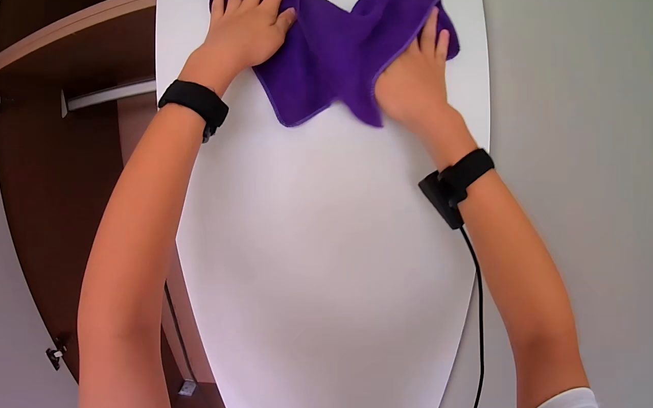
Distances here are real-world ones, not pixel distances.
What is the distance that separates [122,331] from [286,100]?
29.4 cm

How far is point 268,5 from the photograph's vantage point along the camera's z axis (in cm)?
30.8

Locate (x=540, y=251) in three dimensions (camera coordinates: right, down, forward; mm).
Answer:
(208, 46, 251)

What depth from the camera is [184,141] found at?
22.5cm

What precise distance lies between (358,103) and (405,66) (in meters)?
0.07

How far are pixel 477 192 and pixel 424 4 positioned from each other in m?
0.24

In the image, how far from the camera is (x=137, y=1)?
1.030 feet

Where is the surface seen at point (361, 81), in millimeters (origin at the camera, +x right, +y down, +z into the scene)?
(40, -138, 335)

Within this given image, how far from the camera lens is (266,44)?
291 mm

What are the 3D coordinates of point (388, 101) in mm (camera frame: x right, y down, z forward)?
(68, -110, 322)

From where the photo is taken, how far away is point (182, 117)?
22.7 cm

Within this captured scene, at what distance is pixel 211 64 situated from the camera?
0.25m

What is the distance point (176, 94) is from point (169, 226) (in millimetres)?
112

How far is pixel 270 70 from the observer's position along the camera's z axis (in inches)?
13.55

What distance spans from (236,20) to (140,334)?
322mm

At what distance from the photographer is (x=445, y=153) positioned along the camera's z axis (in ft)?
0.96

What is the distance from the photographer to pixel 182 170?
8.97 inches
